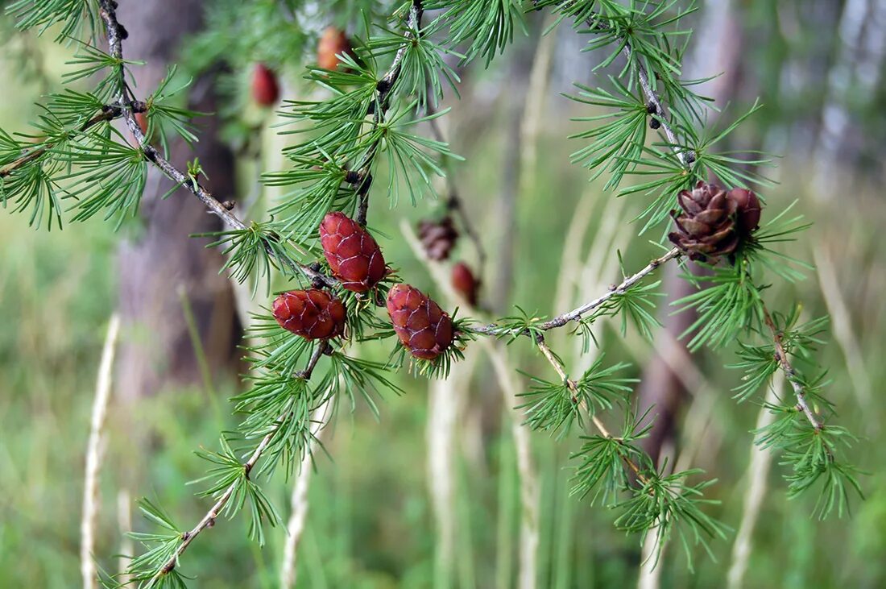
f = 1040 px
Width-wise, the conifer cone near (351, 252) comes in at 2 centimeters.
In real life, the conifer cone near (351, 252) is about 3 centimeters long.
